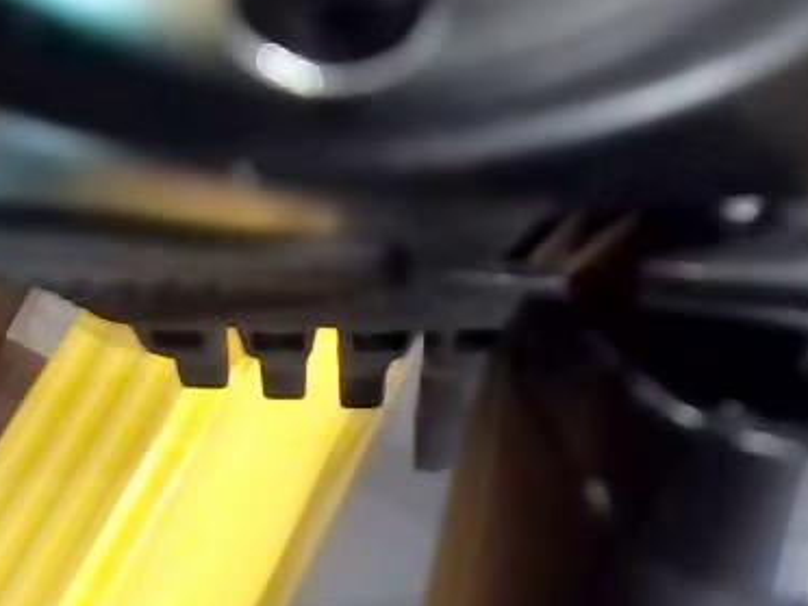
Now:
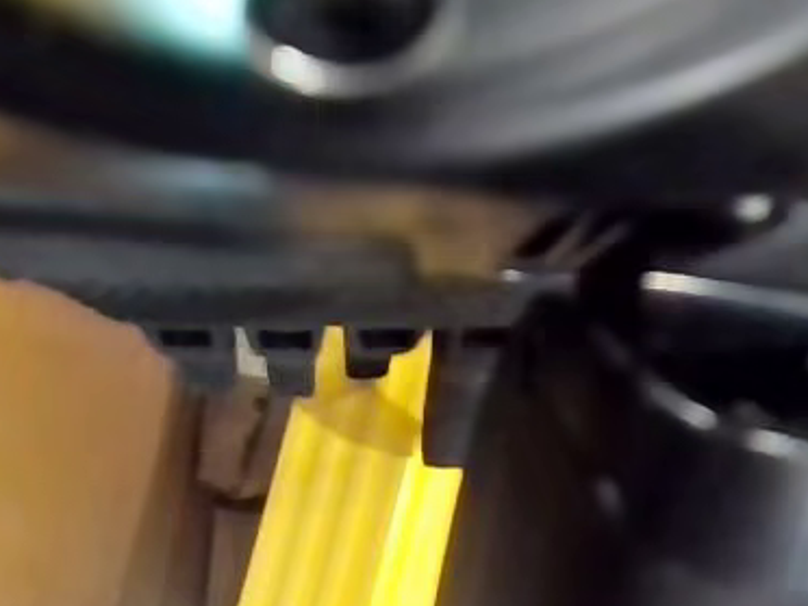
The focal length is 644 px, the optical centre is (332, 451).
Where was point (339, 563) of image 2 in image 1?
[43, 562]
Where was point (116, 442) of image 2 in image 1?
out of view
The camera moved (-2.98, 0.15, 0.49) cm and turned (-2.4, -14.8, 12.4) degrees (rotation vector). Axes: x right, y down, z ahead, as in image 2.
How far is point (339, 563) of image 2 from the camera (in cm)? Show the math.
In image 1: (43, 562)
Lens distortion: small
Without the rotation = (43, 562) rotated by (2.4, 14.8, -12.4) degrees = (251, 565)
Shift in x = 251 - 339 = -88 px
Pixels from centre = 251 - 332 = -81 px
Depth = (focal length * move right - pixels from centre * move ahead) / shift = (644 * (-2.98) - (-81) * 0.49) / (-88) = (-1919.12 - (-39.69)) / (-88) = -1879.43 / (-88) = 21.4 cm
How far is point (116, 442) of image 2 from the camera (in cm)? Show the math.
In image 1: out of view, so can't triangulate
Depth by eye ≈ 51.1 cm
